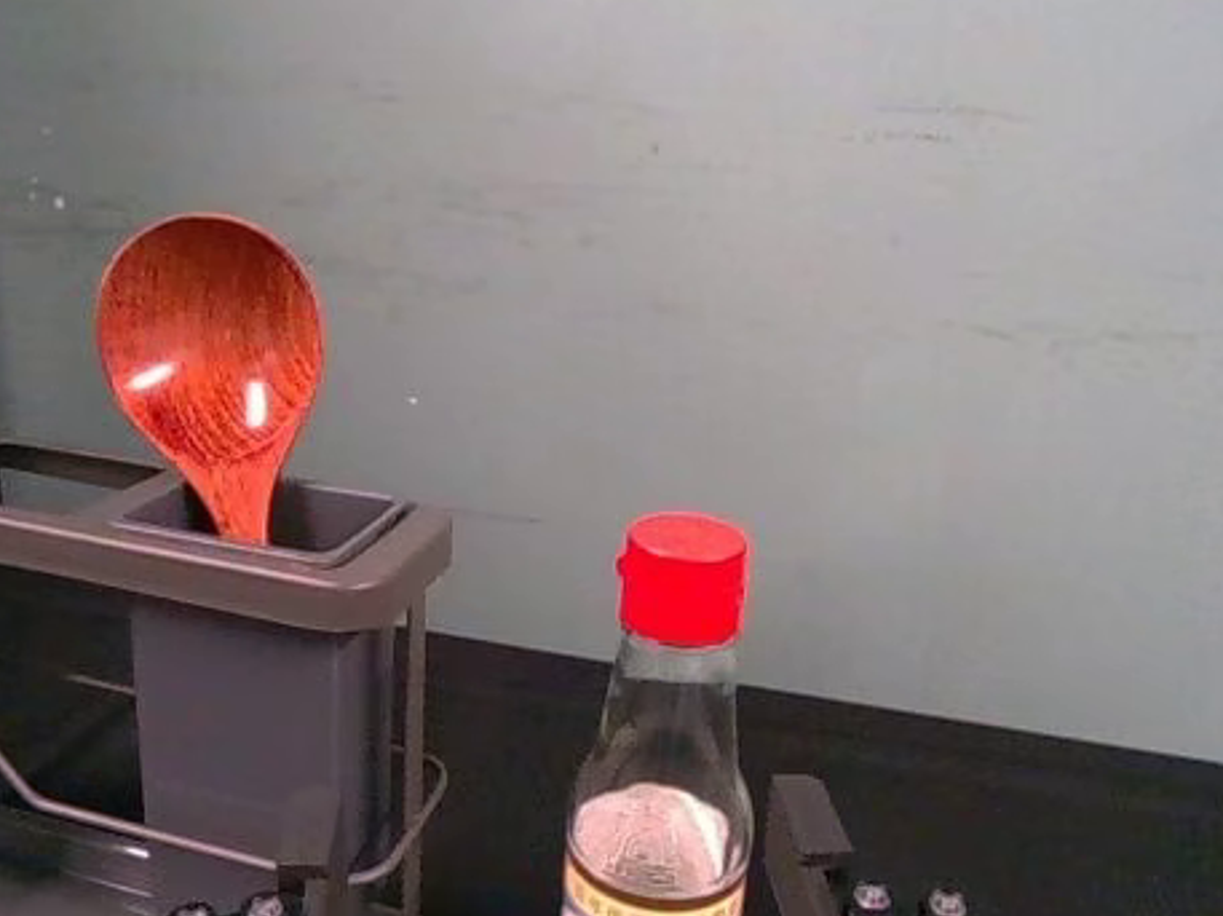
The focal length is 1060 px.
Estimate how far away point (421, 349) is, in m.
0.843
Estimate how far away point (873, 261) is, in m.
0.734
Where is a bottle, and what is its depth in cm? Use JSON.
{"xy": [656, 826], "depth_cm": 24.8}
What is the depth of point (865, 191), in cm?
72.3
